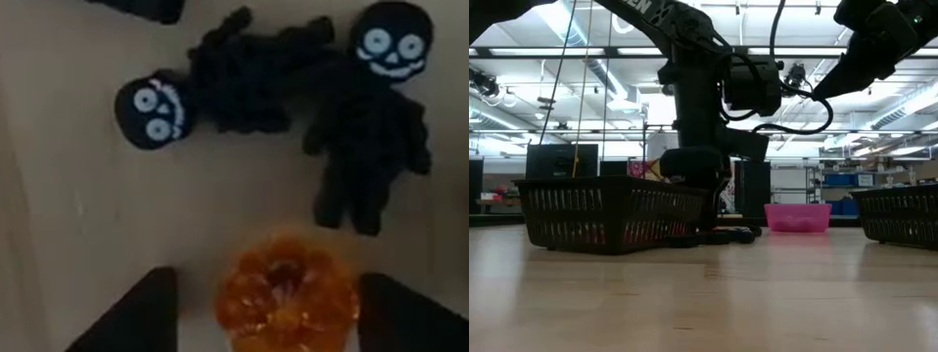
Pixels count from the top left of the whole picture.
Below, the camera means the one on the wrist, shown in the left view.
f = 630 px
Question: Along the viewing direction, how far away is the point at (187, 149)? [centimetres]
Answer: 10.2 cm

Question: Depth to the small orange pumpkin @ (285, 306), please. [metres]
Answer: 0.099 m

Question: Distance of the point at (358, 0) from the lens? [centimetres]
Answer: 9.5 cm

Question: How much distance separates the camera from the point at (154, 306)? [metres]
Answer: 0.085 m

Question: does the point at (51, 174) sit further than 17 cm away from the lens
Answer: No

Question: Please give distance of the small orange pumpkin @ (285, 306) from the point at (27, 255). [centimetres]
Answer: 4.5 cm

